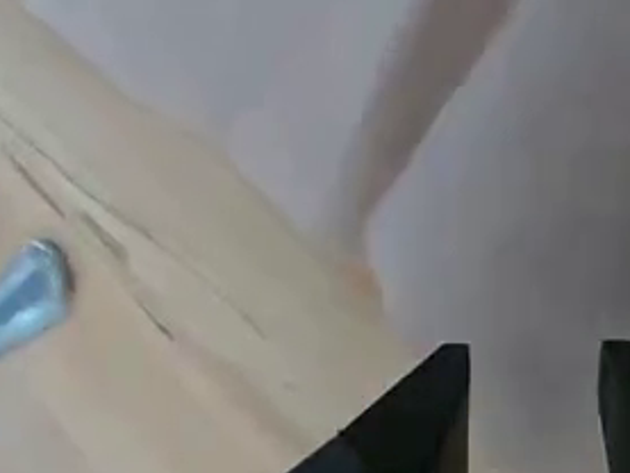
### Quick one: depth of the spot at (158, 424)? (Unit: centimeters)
19.6 centimeters.

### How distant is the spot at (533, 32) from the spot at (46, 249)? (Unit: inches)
5.7 inches.

